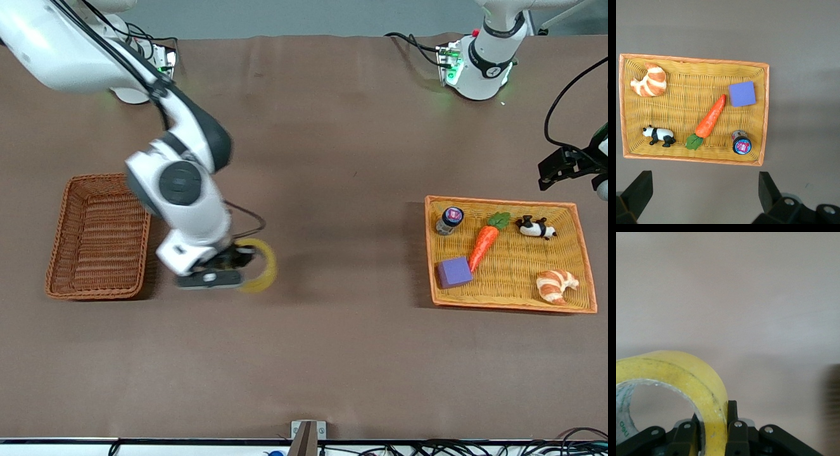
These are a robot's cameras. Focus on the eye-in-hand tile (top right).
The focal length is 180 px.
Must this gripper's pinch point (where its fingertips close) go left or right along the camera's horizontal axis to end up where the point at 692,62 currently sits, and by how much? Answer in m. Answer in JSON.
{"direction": "left", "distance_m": 0.073}

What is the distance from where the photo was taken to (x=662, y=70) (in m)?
0.49

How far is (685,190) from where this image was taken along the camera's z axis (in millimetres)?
581

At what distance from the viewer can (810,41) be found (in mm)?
547

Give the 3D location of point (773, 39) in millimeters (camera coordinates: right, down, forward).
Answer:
(131, -212, 538)

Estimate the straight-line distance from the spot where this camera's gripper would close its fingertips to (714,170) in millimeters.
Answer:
434

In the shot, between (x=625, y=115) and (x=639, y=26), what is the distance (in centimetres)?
26.0

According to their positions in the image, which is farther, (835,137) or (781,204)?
(835,137)

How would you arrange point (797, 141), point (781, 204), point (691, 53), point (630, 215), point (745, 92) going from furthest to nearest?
point (797, 141) > point (691, 53) > point (745, 92) > point (781, 204) > point (630, 215)

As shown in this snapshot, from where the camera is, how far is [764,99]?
493mm

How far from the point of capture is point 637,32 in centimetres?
50.6

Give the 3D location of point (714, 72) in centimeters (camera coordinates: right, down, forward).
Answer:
(-3.8, -11.2, 51.5)

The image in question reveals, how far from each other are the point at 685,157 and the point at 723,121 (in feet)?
0.50

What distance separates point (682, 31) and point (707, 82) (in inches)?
6.46

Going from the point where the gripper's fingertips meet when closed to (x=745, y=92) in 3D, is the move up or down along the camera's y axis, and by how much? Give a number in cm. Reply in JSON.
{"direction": "up", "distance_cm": 11.4}

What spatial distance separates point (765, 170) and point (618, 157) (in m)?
0.47

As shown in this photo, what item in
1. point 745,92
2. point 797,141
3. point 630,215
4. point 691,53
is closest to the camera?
point 630,215

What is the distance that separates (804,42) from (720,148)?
401 mm

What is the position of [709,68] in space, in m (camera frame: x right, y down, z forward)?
(-0.051, -0.118, 0.496)

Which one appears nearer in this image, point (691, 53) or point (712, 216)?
point (691, 53)

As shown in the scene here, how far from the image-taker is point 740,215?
0.61 m

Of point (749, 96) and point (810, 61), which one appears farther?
point (810, 61)

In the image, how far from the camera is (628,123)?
489 millimetres

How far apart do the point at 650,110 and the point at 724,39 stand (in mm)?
303

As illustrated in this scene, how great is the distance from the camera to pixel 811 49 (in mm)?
550

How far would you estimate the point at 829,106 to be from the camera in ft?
1.89

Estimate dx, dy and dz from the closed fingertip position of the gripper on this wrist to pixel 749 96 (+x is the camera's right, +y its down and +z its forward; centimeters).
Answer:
(7.6, -10.5, 32.2)
